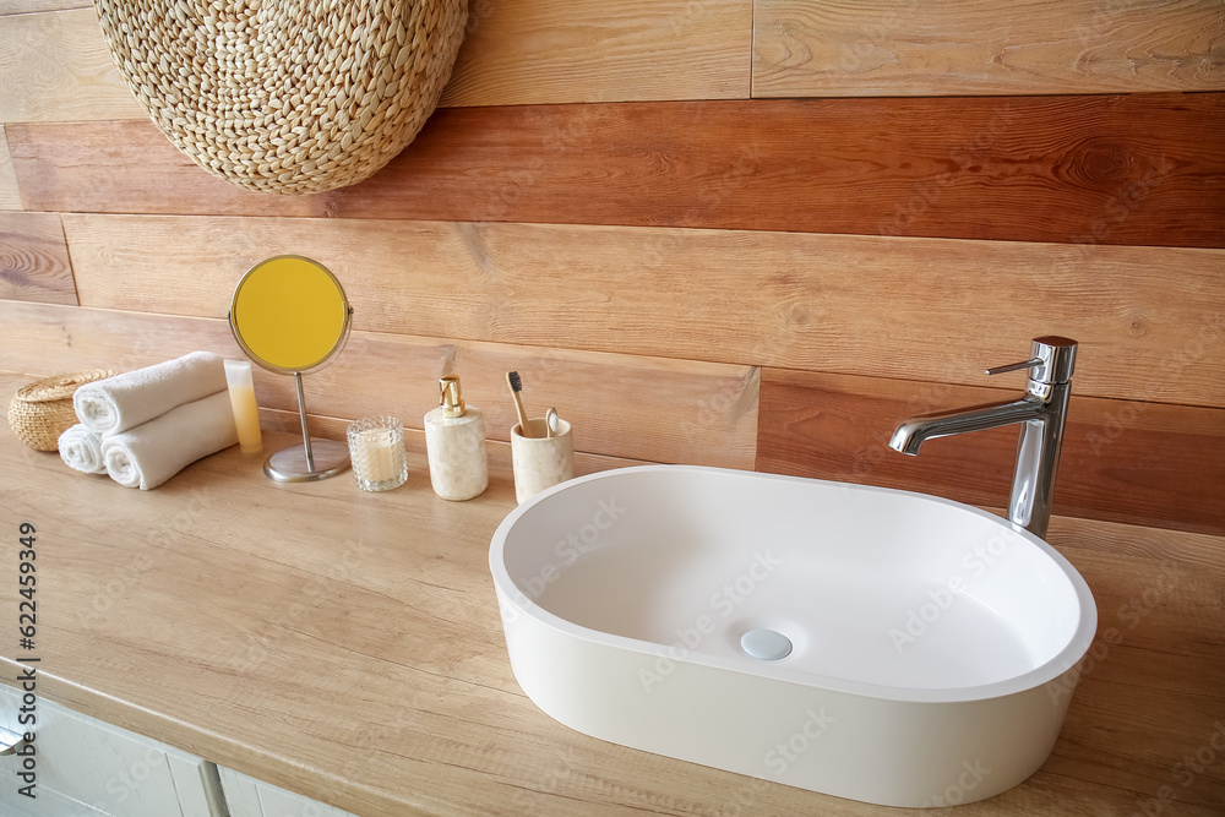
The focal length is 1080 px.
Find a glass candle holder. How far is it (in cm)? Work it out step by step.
Position in the image: (377, 453)
Edge pixels: (373, 417), (382, 490)
Apparent size = sqrt((382 - 373)^2 + (490 - 417)^2) = 74 px
Actual size: about 9.7 cm
Distance from the camera = focal length * actual size / apparent size = 1080 * 9.7 / 74 = 141.6 cm
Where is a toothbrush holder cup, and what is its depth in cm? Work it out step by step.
Position in the image: (540, 457)
Edge pixels: (520, 502), (559, 420)
Apparent size = sqrt((559 - 520)^2 + (502 - 420)^2) = 91 px
Actual size: about 10.9 cm
Distance from the camera = focal length * actual size / apparent size = 1080 * 10.9 / 91 = 129.4 cm
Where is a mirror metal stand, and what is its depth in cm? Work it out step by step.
Position in the image: (293, 346)
Edge pixels: (283, 255), (310, 480)
Apparent size = sqrt((310 - 283)^2 + (480 - 255)^2) = 227 px
Actual size: about 30.1 cm
Distance from the camera = focal length * actual size / apparent size = 1080 * 30.1 / 227 = 143.2 cm
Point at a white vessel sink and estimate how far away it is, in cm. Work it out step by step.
Position in the image: (827, 598)
Edge pixels: (494, 578), (1077, 676)
Apparent size = sqrt((1077 - 494)^2 + (676 - 578)^2) = 591 px
Actual size: about 58.6 cm
Distance from the camera = focal length * actual size / apparent size = 1080 * 58.6 / 591 = 107.1 cm
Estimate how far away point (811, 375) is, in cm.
127.8
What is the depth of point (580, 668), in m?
0.951
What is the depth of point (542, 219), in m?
1.337
